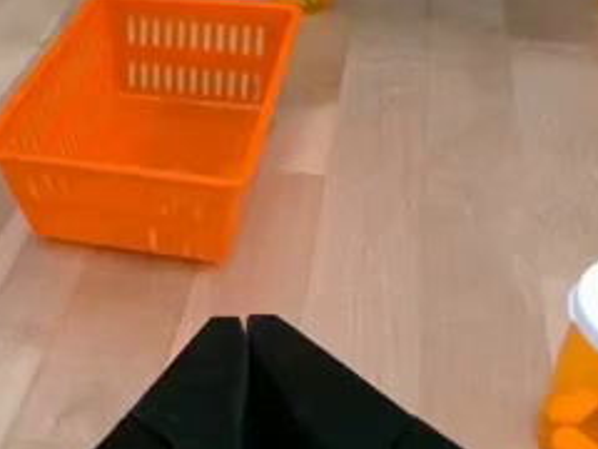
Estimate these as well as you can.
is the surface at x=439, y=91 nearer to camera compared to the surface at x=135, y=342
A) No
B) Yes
A

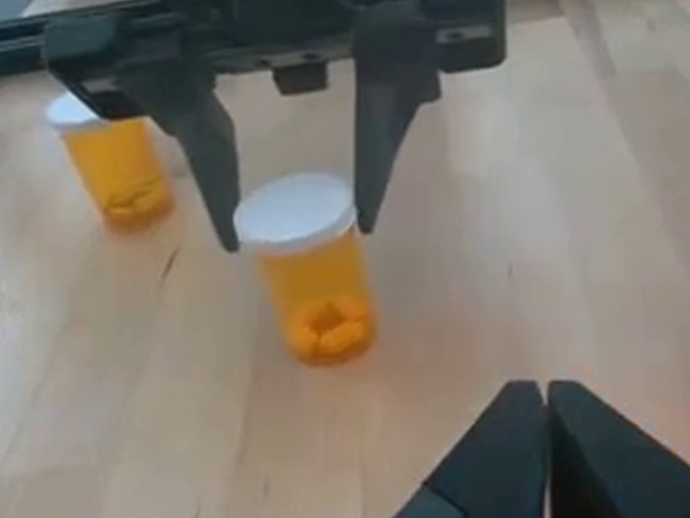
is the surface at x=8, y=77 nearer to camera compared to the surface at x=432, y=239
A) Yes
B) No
B

